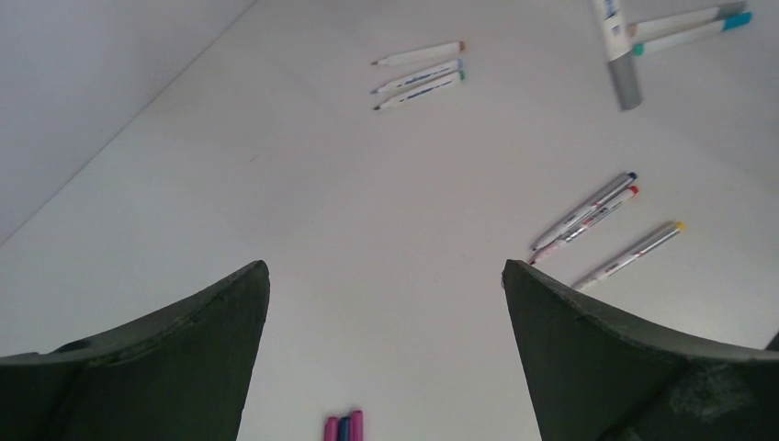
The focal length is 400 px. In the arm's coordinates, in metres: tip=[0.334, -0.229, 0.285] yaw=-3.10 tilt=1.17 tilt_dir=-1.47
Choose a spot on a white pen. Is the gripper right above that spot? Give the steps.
White pen: pixel (626, 178)
Going straight down, the gripper lands at: (426, 312)
Offset right in the picture ~ 0.211 m
Offset up in the picture ~ 0.131 m
Picture right, in the arm's axes = (cos(yaw), sin(yaw)) = (cos(-3.10), sin(-3.10)) = (-0.999, -0.042)
Picture up, in the arm's axes = (-sin(yaw), cos(yaw)) = (0.042, -0.999)
Move = offset right * picture right + offset up * picture up = 0.211 * (-0.999, -0.042) + 0.131 * (0.042, -0.999) = (-0.205, -0.140) m
Goal = tip + move = (0.334, -0.229) + (-0.205, -0.140) = (0.129, -0.369) m
Length of the move = sqrt((-0.205)**2 + (-0.140)**2) = 0.248 m
Lined up (within 0.02 m)? 0.248 >= 0.02, so no
